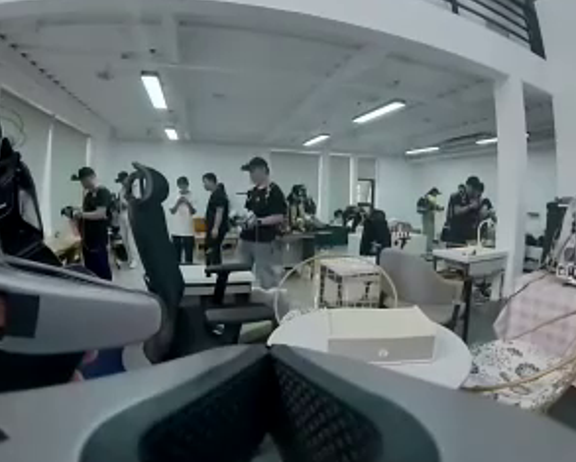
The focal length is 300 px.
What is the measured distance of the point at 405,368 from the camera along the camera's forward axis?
59.8 cm

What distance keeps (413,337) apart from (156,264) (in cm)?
85.3

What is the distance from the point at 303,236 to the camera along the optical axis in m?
4.555

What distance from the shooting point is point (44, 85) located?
306.6 centimetres

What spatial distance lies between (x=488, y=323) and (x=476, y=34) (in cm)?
276.1

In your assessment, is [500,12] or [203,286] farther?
[500,12]

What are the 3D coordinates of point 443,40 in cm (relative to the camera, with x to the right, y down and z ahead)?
(141.2, -167.9, 219.2)

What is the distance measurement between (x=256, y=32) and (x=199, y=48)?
0.696 metres

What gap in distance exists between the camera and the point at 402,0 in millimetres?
2021

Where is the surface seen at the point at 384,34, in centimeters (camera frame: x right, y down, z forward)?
(79.2, -156.8, 204.8)

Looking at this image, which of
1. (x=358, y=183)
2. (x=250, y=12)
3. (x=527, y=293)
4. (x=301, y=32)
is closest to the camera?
(x=527, y=293)

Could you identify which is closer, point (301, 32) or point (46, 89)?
point (301, 32)

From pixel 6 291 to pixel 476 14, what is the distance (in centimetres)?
410.9

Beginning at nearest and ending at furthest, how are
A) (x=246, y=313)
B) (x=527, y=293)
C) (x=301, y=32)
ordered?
(x=246, y=313) → (x=527, y=293) → (x=301, y=32)

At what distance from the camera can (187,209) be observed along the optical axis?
4.332 metres

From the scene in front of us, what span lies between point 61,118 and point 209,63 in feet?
9.231

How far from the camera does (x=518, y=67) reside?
253.1 cm

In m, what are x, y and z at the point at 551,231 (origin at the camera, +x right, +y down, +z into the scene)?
(2.567, 0.047, 2.382)

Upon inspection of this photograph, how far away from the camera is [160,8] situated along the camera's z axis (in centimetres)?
166.4

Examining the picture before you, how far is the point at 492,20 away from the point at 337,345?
404.8 centimetres

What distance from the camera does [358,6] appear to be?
1925 millimetres

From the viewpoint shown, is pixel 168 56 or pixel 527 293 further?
pixel 168 56

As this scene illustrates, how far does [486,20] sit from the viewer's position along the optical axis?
2607 millimetres
